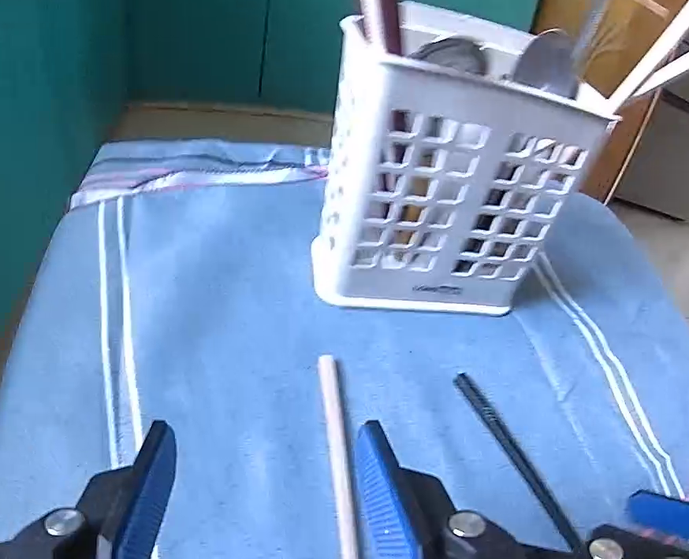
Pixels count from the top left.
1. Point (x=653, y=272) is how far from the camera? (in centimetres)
Roughly 41.9 cm.
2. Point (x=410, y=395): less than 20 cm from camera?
no
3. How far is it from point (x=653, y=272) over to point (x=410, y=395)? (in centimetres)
I'd say 32.7 cm.
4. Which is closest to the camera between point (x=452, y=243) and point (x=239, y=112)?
Pretty sure it's point (x=452, y=243).
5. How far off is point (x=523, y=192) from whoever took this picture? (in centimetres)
Depth: 25.2 cm.
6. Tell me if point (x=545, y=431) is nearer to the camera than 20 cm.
no
